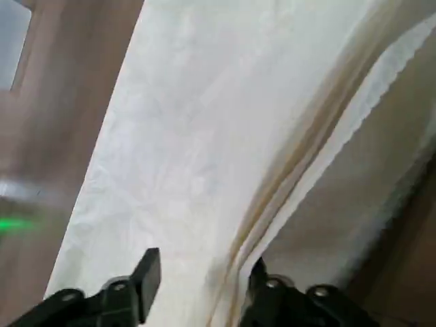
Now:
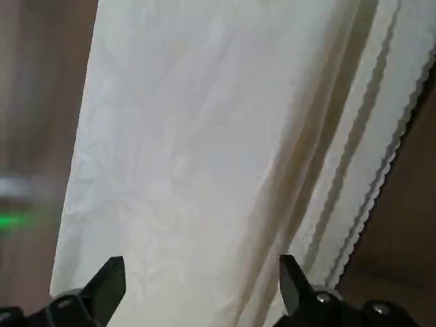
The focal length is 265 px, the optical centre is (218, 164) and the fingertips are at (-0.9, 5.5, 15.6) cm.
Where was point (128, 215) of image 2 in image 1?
[138, 229]
